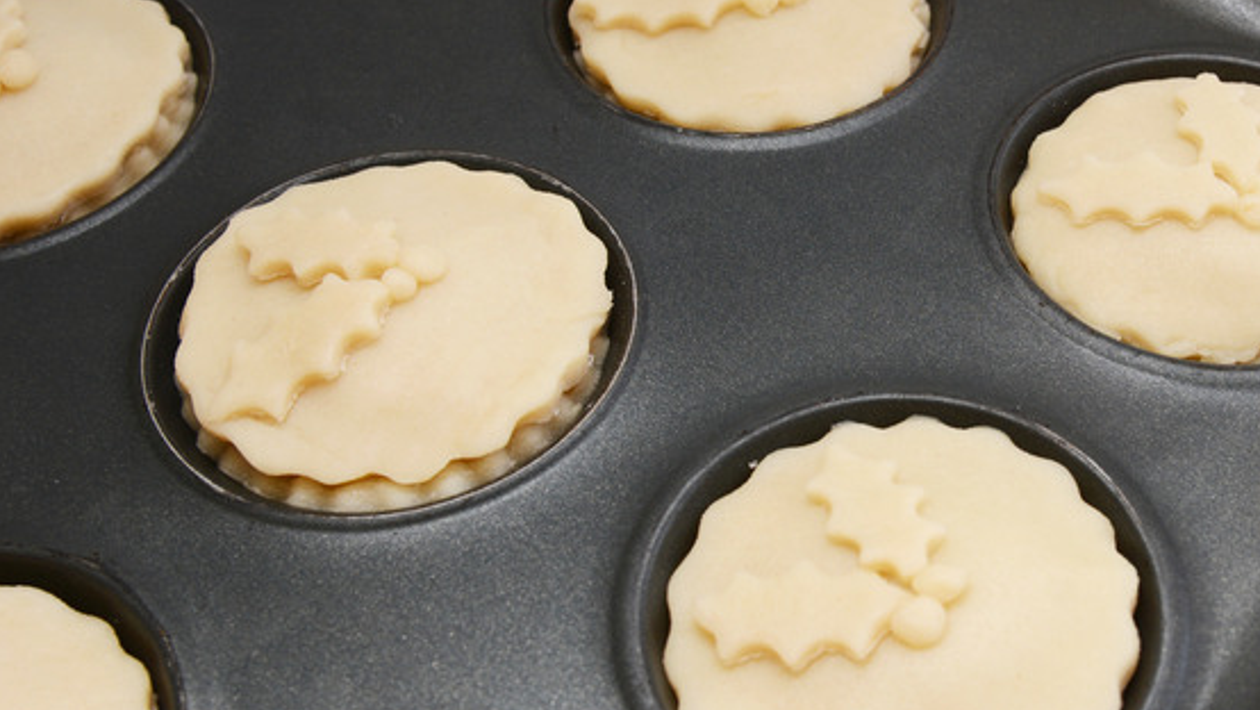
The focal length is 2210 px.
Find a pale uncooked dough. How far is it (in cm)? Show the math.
Pixel: (901, 626)
Endpoints: (665, 654), (1133, 608)
Span in the image = √((1133 - 665)² + (654 - 608)²) = 470 px
Physical span ≈ 6.3 cm
Depth = focal length · physical span / span in the image = 2210 · 6.3 / 470 = 29.6 cm
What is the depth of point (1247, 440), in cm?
31.4
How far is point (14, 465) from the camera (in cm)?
32.2
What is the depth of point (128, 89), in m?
0.369
